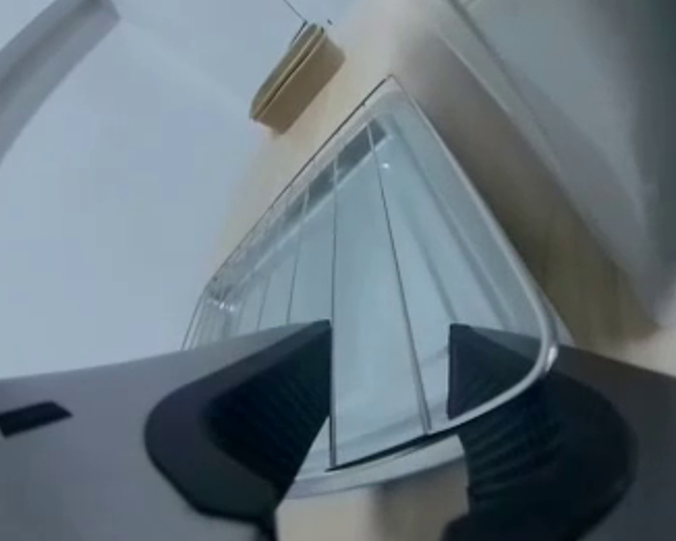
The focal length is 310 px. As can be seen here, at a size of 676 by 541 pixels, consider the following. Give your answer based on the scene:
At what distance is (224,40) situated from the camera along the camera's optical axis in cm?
106.6

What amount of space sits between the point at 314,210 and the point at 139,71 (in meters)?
1.207

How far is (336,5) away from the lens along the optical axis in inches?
45.19

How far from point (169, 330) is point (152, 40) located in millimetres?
1061

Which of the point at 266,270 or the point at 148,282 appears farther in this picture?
the point at 148,282

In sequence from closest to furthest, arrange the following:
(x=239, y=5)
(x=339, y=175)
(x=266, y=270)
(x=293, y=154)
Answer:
(x=339, y=175)
(x=266, y=270)
(x=293, y=154)
(x=239, y=5)

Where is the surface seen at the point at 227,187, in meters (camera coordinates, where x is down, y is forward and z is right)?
(-0.299, 1.156, -0.431)

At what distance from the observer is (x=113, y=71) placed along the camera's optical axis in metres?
0.865

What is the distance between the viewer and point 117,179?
2.984ft

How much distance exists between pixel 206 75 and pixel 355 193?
1256 mm

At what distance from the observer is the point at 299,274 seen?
21.5cm

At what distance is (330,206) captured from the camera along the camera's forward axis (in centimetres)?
21.1

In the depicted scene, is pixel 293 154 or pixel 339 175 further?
pixel 293 154

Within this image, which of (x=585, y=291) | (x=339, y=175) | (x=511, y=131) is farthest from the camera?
(x=339, y=175)

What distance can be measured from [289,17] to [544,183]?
1662mm

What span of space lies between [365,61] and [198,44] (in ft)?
3.731

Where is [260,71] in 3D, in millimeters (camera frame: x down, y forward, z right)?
(-847, 1184, -375)

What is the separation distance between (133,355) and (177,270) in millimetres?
300

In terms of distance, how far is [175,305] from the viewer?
1.024 metres

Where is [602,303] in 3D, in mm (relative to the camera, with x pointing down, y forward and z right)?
(17, 87, 89)

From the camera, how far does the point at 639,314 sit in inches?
3.01

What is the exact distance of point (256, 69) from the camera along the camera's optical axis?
1.175 metres

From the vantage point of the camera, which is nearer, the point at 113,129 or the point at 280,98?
the point at 280,98
